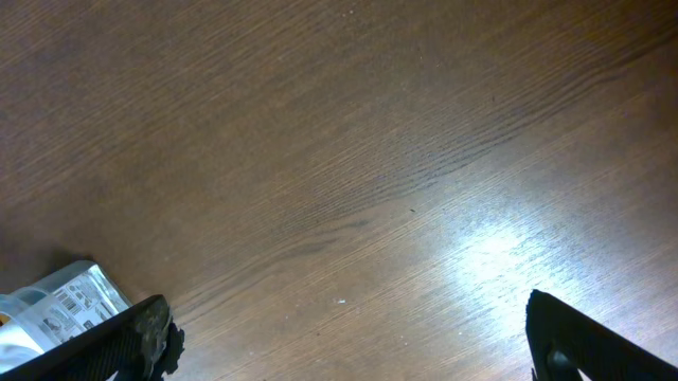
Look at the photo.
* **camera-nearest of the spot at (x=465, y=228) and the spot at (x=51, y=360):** The spot at (x=51, y=360).
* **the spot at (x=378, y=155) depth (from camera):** 0.318 meters.
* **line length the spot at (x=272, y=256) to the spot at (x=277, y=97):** 0.149 meters.
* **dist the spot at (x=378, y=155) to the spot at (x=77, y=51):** 0.270 meters.
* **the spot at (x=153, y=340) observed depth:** 0.085 meters.
